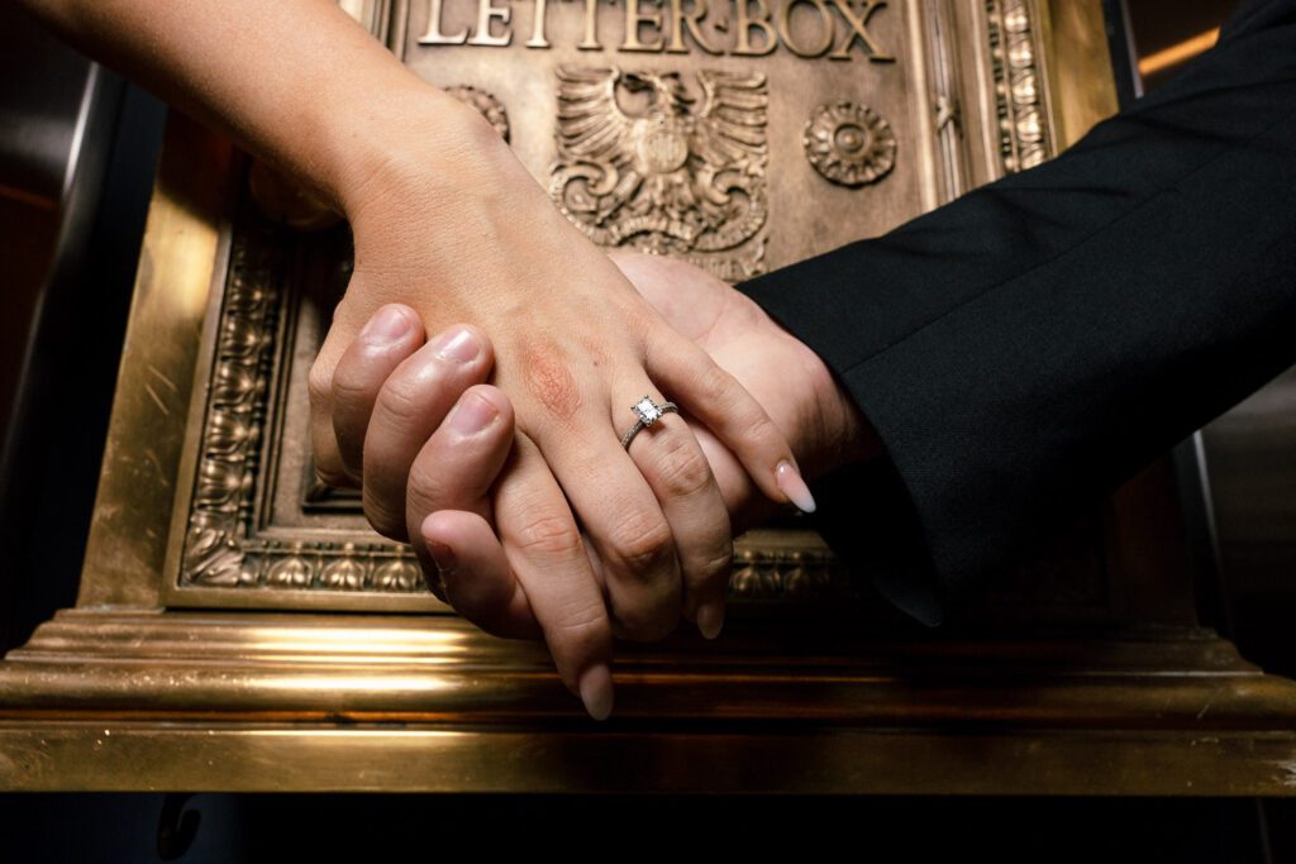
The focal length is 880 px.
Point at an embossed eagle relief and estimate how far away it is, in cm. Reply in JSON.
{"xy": [666, 165], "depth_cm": 39.7}
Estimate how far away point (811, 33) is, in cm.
42.8
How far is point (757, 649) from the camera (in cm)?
33.2
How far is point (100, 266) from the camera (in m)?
0.52
